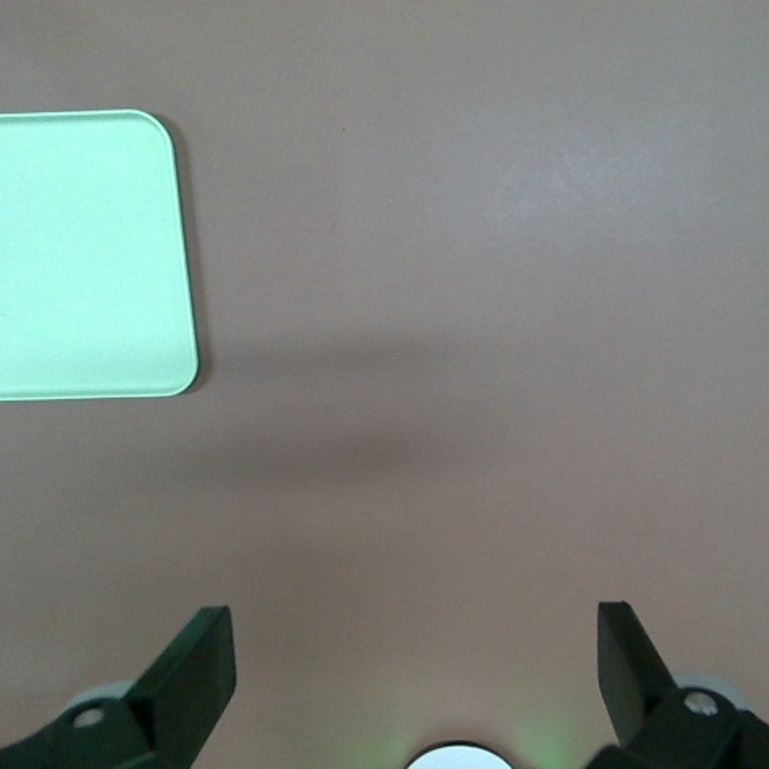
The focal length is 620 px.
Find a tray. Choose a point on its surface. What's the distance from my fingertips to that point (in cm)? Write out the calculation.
Where the fingertips would meet: pixel (416, 612), depth ≈ 16.4 cm
Tray: pixel (66, 284), depth ≈ 59.4 cm
Ahead = object depth − fingertip depth = 59.4 − 16.4 = 43.0 cm
Right of the fingertips ≈ -36.7 cm
Down from the fingertips ≈ -15.9 cm
Distance = √(ahead² + right² + down²) = √(43.0² + (-36.7)² + (-15.9)²) = 58.7 cm
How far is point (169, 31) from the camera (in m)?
0.548
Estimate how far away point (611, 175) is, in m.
0.567
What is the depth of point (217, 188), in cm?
57.6
